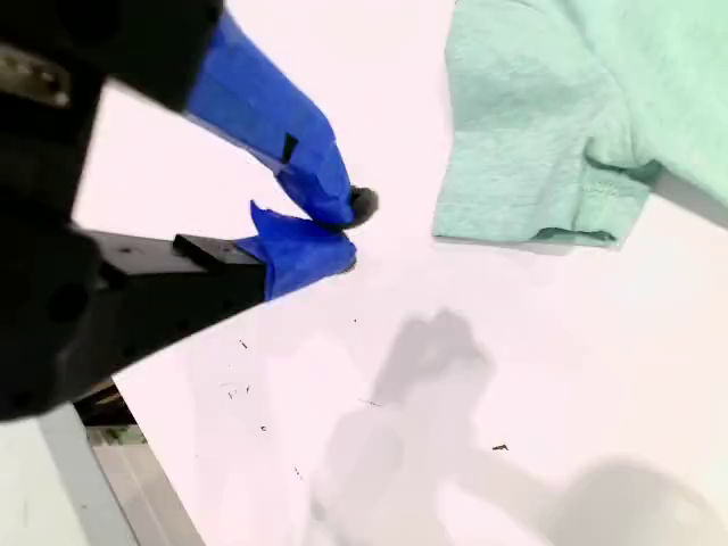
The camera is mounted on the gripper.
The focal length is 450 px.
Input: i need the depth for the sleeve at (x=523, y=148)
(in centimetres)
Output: 14.1
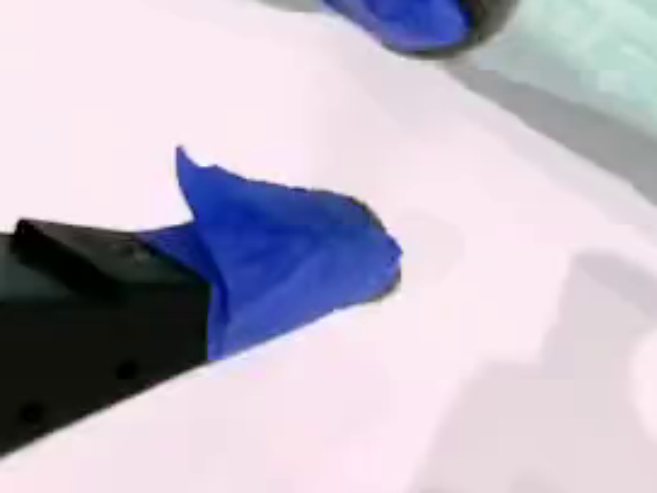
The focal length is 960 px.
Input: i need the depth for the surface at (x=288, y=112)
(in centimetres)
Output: 19.4
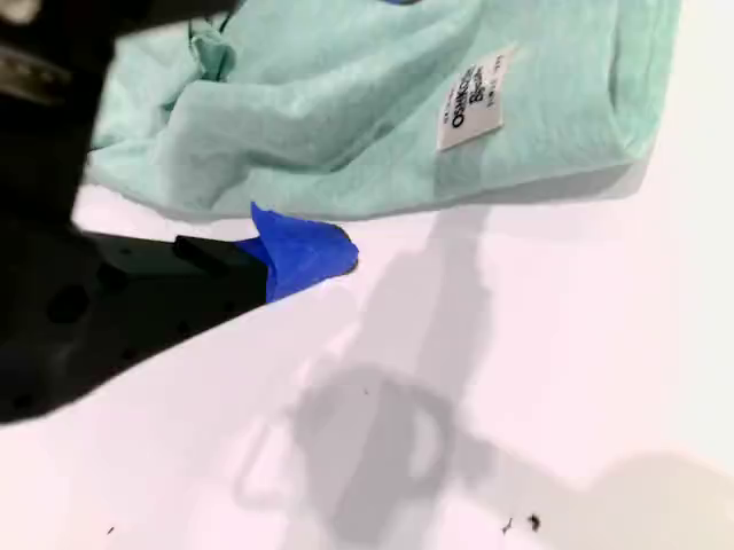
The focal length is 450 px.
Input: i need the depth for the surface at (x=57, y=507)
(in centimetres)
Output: 20.5
